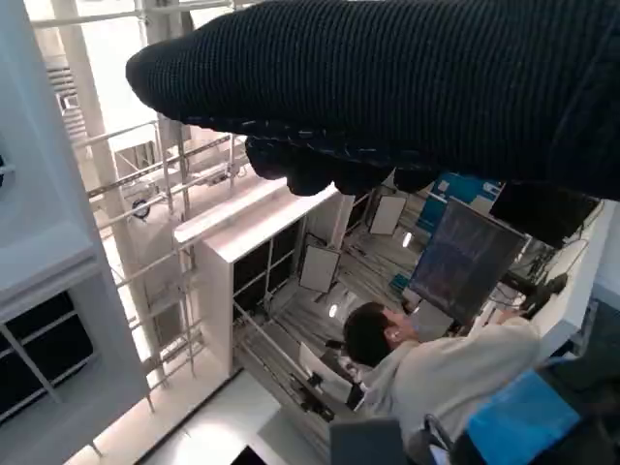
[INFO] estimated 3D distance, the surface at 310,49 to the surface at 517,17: 3 cm
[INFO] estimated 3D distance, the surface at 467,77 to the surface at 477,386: 93 cm
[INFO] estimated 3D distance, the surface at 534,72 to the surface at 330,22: 3 cm
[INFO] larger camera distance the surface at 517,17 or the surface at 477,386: the surface at 477,386
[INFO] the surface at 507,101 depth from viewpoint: 6 cm
